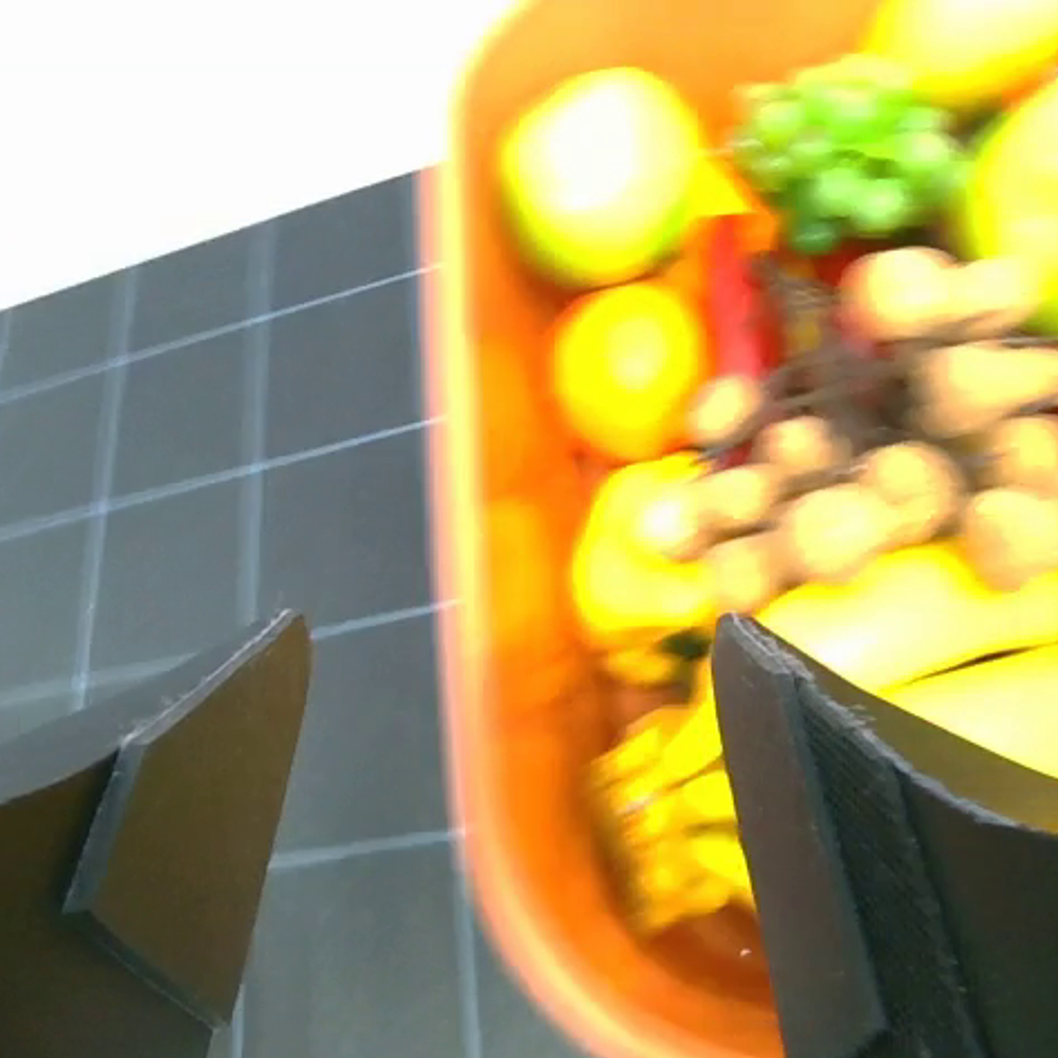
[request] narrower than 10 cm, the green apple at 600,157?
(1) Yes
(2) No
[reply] 1
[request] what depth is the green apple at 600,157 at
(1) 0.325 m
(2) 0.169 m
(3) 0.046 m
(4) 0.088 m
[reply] 1
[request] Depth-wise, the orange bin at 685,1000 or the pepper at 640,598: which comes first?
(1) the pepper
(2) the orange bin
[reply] 2
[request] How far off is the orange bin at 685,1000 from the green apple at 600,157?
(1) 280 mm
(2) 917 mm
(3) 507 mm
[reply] 1
